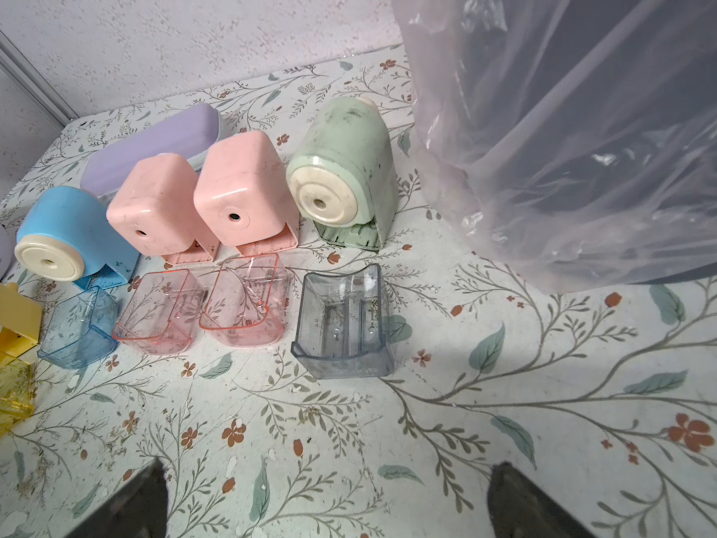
Along where the gripper points, the separation between its tips and the purple toaster-shaped box at (192, 129) is 14 inches.
The side of the gripper that the purple toaster-shaped box at (192, 129) is on is the left.
Looking through the wrist camera, the vertical separation between the gripper's forward line and the purple toaster-shaped box at (192, 129) is 3 inches up.
